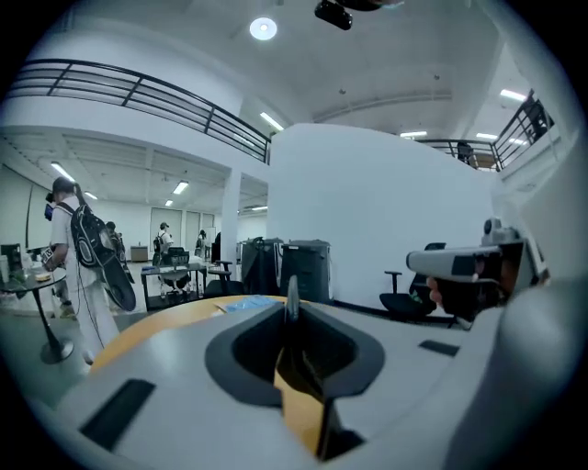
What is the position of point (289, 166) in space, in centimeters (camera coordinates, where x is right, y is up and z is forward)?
(-7.3, 137.9, 264.2)

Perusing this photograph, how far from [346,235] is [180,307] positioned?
6.551 feet

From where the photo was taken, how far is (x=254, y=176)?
8.631 ft

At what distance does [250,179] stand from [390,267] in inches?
114.42

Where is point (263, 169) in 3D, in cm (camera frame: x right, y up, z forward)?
(-66.1, 142.9, 283.4)

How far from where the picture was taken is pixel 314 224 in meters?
2.264

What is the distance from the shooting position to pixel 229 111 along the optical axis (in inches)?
87.95

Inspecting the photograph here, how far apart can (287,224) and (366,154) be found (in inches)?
70.42

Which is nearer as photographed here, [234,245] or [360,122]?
[234,245]

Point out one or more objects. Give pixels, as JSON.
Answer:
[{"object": "calculator", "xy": [292, 301]}]

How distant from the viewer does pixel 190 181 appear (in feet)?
9.388

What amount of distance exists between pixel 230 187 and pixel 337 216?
6.100ft

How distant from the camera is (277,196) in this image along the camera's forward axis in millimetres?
2763

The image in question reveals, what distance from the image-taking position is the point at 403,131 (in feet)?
14.493

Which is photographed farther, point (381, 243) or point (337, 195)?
point (337, 195)

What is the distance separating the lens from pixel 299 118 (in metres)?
4.237

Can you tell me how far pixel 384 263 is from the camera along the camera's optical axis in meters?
1.639

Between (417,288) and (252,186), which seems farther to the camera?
(252,186)
